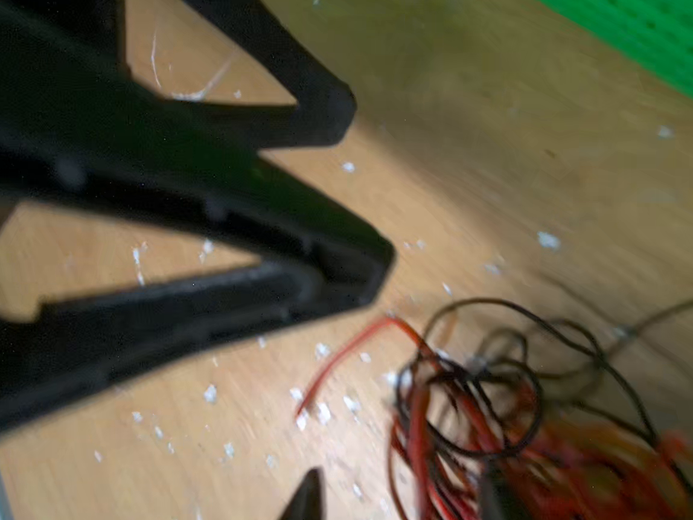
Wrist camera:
1. Farther one, pixel [398, 227] or pixel [649, 208]?
Pixel [398, 227] sits farther back.
2. What distance separates pixel [387, 25] from pixel [326, 81], in cm?
Roughly 12.7 centimetres.
3. Depth of pixel [326, 81] from the viewer, in cm?
Maybe 11.5 centimetres.
4. Depth-wise, which is further back, pixel [387, 25] or pixel [440, 320]?
Pixel [387, 25].
5. Measure the straight-line distance from pixel [555, 183] to pixel [616, 43]. (in cm)
Close to 5.5 centimetres.
